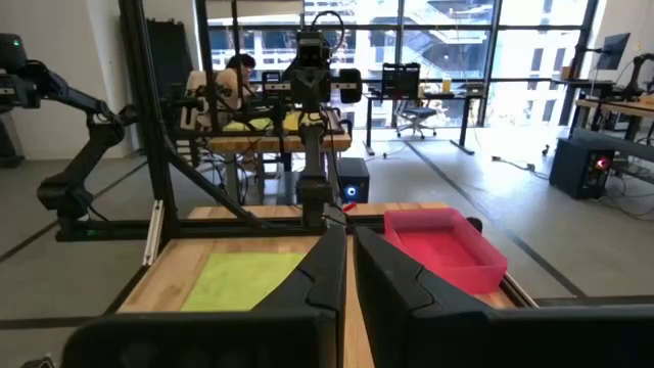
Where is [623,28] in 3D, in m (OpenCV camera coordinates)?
(3.377, -1.767, 3.716)

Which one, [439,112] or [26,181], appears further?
[439,112]

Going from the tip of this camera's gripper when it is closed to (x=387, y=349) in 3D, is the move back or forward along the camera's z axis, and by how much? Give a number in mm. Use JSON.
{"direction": "back", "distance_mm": 35}

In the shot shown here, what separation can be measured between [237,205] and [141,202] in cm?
228.0

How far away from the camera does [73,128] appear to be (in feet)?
11.18

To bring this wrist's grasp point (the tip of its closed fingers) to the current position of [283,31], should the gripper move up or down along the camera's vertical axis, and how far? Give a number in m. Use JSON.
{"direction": "up", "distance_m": 1.770}

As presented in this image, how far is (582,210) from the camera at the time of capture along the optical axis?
282.0 cm

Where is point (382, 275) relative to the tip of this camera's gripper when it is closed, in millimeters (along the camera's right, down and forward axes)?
(3, 2, -33)

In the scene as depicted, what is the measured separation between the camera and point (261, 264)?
2.370 ft

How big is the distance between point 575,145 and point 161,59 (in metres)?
4.33

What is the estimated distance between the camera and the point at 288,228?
0.84 m

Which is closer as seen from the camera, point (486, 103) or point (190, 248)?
point (190, 248)

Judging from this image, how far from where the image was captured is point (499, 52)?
14.253 ft

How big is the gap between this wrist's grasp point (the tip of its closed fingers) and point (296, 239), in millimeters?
727

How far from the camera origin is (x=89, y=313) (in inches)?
66.47

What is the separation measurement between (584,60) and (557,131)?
3.142ft

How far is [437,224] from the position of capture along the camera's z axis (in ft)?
2.77

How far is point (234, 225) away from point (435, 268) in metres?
0.50

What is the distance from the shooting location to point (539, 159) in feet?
13.07

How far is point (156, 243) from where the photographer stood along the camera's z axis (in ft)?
2.46

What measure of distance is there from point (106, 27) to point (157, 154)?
3.75 m

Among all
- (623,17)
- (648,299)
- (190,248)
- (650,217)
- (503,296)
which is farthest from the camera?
(623,17)

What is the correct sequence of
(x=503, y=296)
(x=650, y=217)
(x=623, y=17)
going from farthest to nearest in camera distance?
1. (x=623, y=17)
2. (x=650, y=217)
3. (x=503, y=296)

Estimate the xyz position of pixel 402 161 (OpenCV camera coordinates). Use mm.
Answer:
(967, -299, 4125)

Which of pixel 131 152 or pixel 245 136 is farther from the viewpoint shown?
pixel 131 152

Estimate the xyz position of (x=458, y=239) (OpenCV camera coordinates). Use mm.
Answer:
(322, 131, 796)

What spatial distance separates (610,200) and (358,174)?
2448 millimetres
